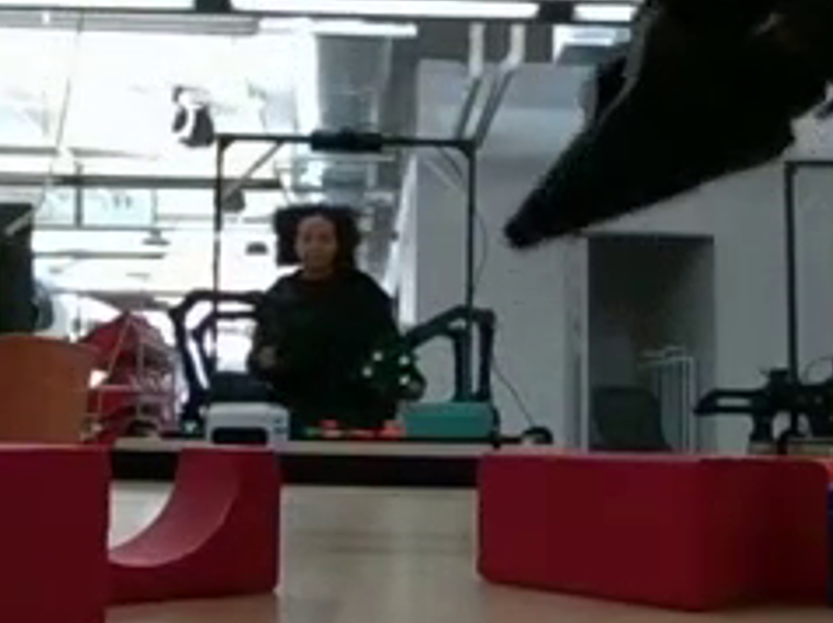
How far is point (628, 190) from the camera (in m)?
0.367
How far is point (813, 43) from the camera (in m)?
0.306
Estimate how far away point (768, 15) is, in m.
0.326
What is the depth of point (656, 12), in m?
0.349
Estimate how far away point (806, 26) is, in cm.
30.6
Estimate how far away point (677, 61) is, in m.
0.359
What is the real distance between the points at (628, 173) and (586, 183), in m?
0.014
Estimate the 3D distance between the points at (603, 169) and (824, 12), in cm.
8.5
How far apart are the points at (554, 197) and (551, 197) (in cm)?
0.1
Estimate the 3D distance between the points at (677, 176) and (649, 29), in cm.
4.7
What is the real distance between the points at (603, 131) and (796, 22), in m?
0.075
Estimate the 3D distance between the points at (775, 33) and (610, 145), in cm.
6.1
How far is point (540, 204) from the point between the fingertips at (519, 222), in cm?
2.2
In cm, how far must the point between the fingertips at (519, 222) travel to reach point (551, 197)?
2.4
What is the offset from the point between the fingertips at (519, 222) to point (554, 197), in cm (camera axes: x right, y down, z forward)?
0.9, -0.6, -2.2
